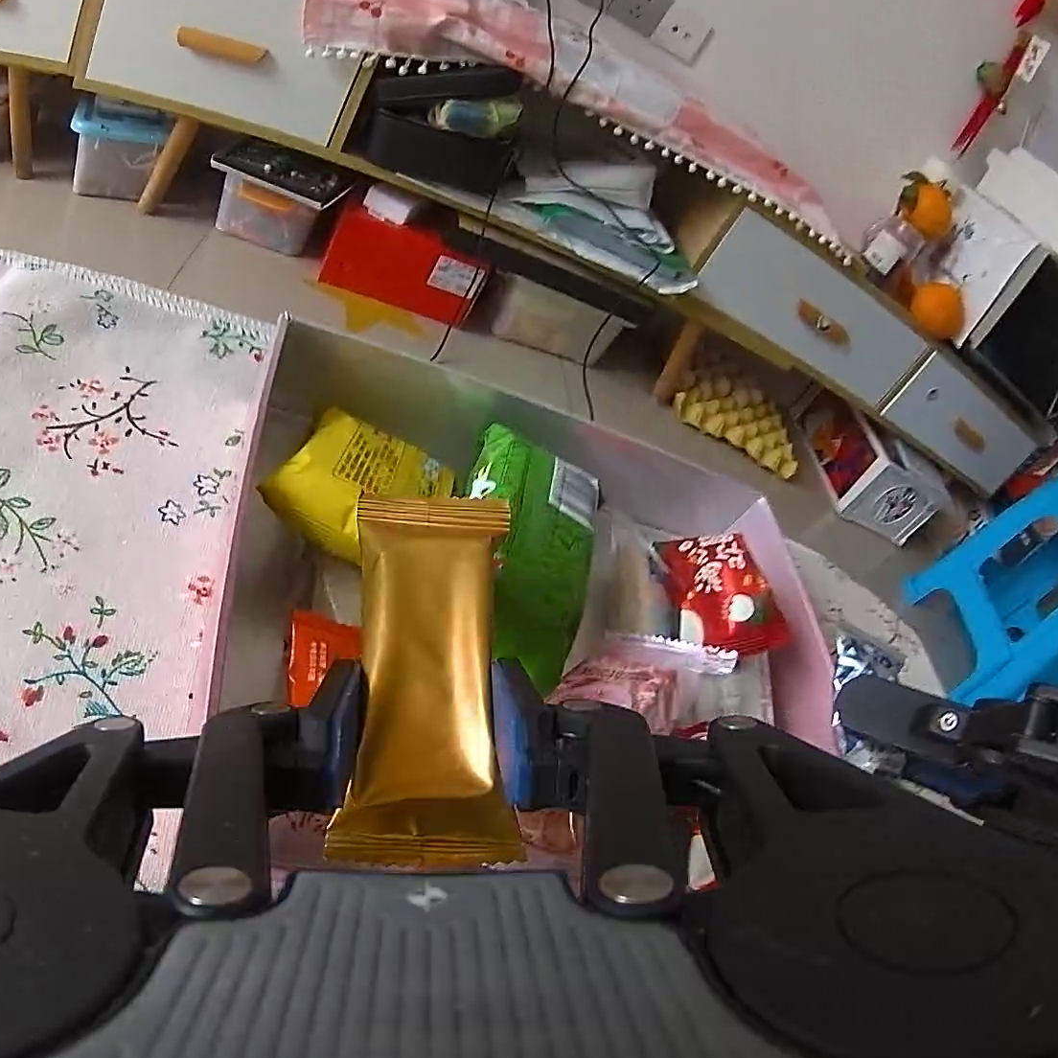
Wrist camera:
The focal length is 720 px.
Depth from the camera, the red box @ column 407, row 268 as reference: is the green bag @ column 541, row 551 closer or farther? Answer in JSON.

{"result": "closer"}

Which way in the image, up or down, should the robot move the green bag @ column 541, row 551 to put it at the red box @ column 407, row 268? Answer in JSON.

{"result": "up"}

If the green bag @ column 541, row 551 marks the destination, how far should the gold snack packet @ column 428, row 666 travel left/right, up/down and forward/back as the camera sees it? I need it in cm. Use signs: + is right and down and forward. Answer in JSON.

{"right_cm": 3.8, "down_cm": -1.9, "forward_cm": 8.6}

